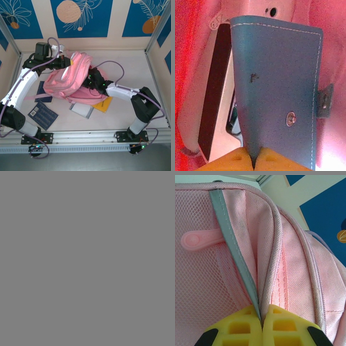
Q1. how far apart the flat blue case seen at (277, 91) and the point at (270, 67)
Give it in inches.
A1. 0.5

Q2. how far apart the point at (286, 44) and the point at (284, 45)
Give it in inches.
A2. 0.1

Q3. how far apart the point at (284, 117) and the point at (304, 141)
Give it in inches.
A3. 1.2

Q4. how far apart the point at (260, 120) and the point at (251, 91)
Give it in inches.
A4. 0.6

Q5. How far away does the flat blue case seen at (277, 91) sit from the point where this was shot? Give it in inches.
A5. 3.8

